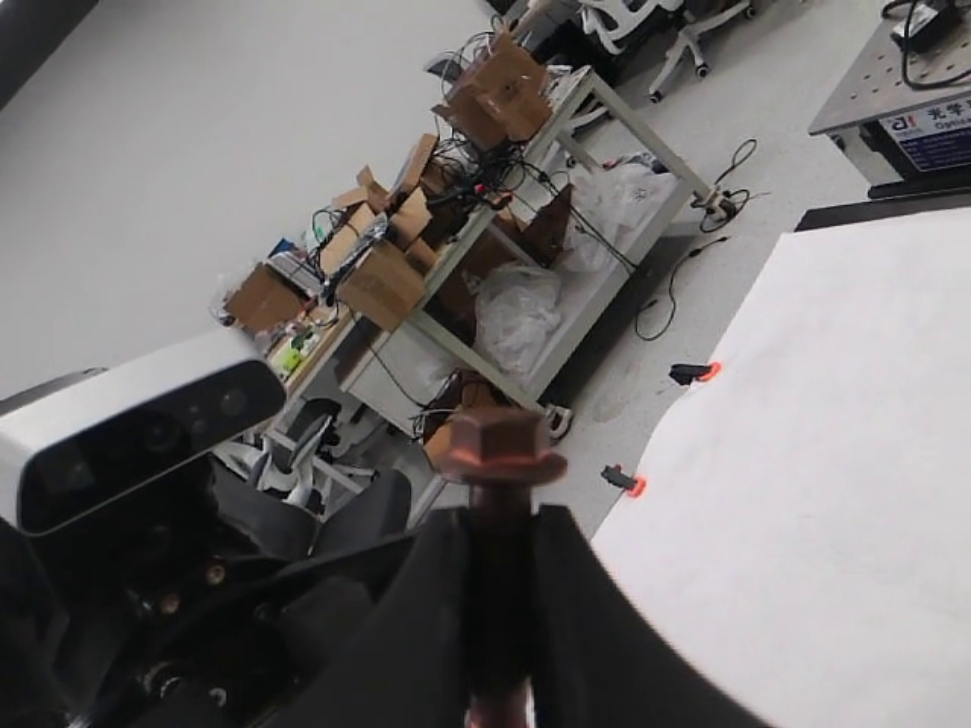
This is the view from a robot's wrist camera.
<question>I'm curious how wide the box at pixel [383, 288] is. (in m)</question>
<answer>Around 0.184 meters, I'd say.</answer>
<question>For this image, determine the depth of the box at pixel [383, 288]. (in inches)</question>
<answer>About 77.0 inches from the camera.</answer>
